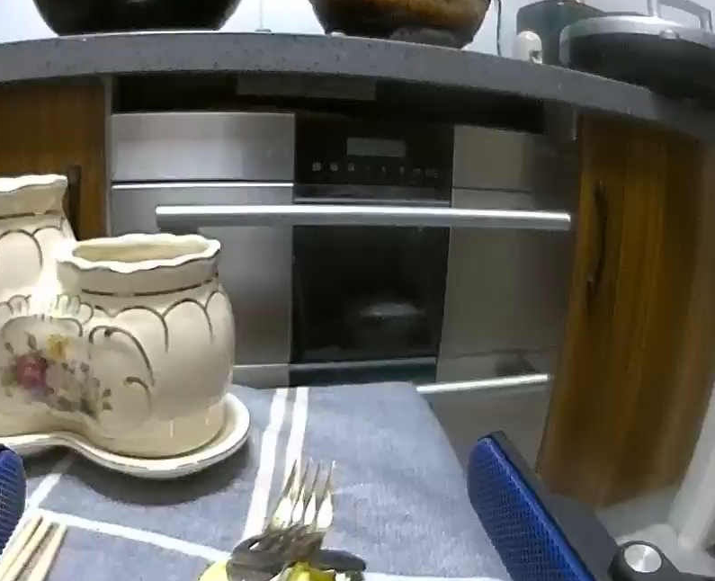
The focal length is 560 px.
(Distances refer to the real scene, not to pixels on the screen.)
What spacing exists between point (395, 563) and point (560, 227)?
21.15 inches

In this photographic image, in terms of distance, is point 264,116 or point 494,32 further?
point 494,32

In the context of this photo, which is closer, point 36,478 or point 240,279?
point 36,478

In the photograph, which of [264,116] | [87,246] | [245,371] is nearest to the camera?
[87,246]

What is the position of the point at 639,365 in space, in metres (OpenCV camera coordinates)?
(0.469, 0.119, 0.825)

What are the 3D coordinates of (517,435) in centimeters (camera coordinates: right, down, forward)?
(24.2, 21.0, 77.6)

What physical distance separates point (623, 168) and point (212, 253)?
67.6 cm

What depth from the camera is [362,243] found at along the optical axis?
2.089ft

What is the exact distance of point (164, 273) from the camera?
0.752 ft

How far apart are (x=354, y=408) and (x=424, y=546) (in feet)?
0.459

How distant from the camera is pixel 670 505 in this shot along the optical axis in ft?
3.205

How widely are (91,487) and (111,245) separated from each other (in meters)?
0.131

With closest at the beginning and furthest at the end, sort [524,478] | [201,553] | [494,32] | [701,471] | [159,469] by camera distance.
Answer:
1. [524,478]
2. [201,553]
3. [159,469]
4. [701,471]
5. [494,32]

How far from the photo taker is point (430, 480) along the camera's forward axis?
0.285 metres

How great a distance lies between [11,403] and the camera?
0.238 metres

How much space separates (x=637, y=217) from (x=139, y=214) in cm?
68.2

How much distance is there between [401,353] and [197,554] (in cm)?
49.1

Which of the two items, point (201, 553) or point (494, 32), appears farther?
point (494, 32)

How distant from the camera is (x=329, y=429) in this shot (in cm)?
33.2

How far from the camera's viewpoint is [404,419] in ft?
1.170

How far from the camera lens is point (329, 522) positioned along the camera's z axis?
244 millimetres

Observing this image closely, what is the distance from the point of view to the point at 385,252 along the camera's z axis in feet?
2.125

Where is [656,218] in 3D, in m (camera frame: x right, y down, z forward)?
(0.467, -0.107, 0.764)
